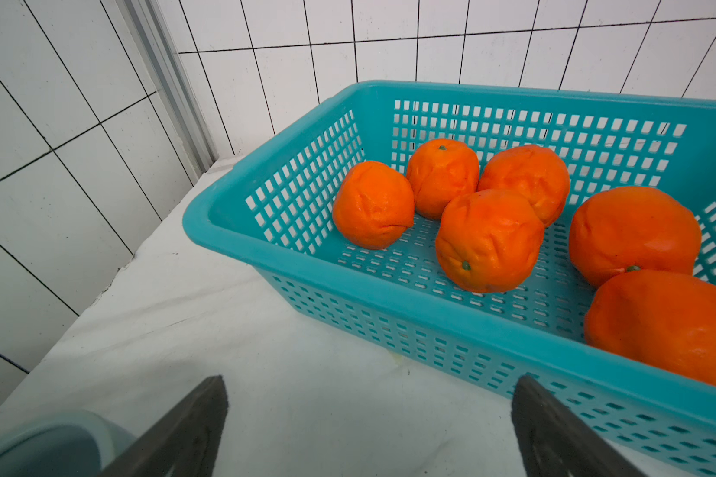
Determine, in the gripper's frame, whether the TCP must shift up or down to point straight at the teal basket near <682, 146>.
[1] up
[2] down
[1]

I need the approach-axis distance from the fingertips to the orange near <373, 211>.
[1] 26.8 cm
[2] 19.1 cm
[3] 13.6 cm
[3]

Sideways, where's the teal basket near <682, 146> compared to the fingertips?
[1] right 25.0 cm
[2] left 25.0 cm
[1]

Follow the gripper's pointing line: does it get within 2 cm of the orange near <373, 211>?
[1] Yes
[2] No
[1]

